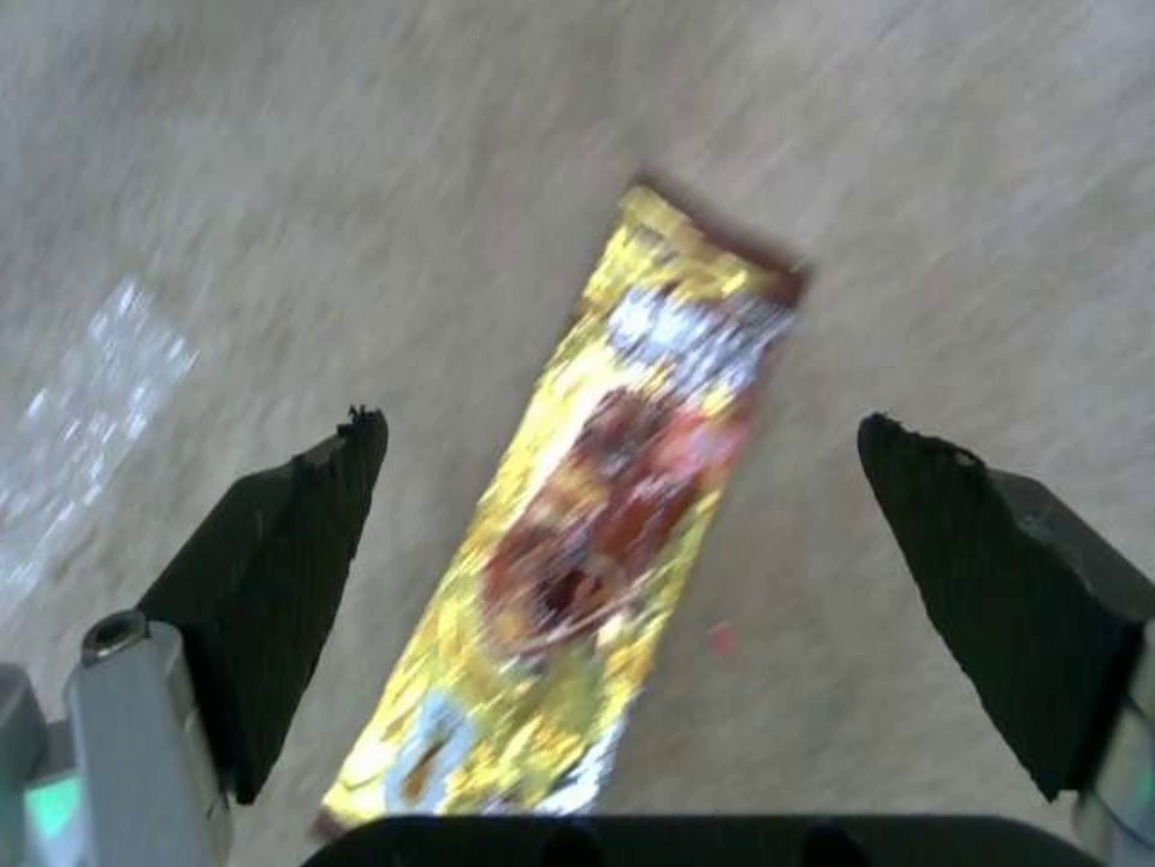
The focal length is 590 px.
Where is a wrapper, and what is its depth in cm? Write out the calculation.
Location: (590, 567)
Opposite edges: (478, 501), (677, 601)
Span in pixels = sqrt((677 - 478)**2 + (601 - 501)**2) = 223 px
Actual span ~ 7.5 cm
Depth = focal length * actual span / span in pixels = 590 * 7.5 / 223 = 19.8 cm
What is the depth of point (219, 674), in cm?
7.0
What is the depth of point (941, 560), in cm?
10.0
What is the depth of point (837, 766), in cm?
19.3
